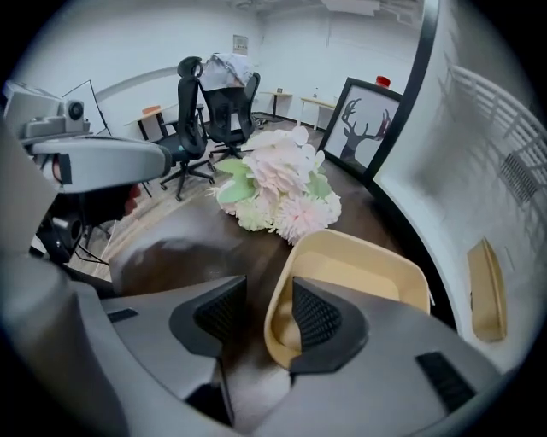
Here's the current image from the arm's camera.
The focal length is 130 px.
Operator: Could you check which is nearer to the camera, the shallow yellow container at column 360, row 273 or pixel column 186, row 114?
Robot: the shallow yellow container at column 360, row 273
Operator: For the log: distance between the shallow yellow container at column 360, row 273 and pixel column 248, row 246? (Unit: cm)
Robot: 13.8 cm
Operator: Which is the closer of the two, pixel column 357, row 107 or pixel column 248, row 246?
Robot: pixel column 248, row 246
Operator: Depth reading at pixel column 314, row 223? (Unit: cm)
Robot: 12.6 cm
Operator: Which of the two, pixel column 218, row 119 or pixel column 309, row 206, is further from the camera?
Robot: pixel column 218, row 119
Operator: I want to know how far pixel column 309, row 206 is from pixel column 357, row 107. (Unit: cm)
Robot: 27.9 cm
Operator: How long would a straight line from pixel column 314, row 223 to pixel column 218, row 119 be? (Unit: cm)
Robot: 140.6 cm
Operator: What is the distance between the camera and pixel column 281, row 207? (Unit: cm)
Robot: 13.1 cm
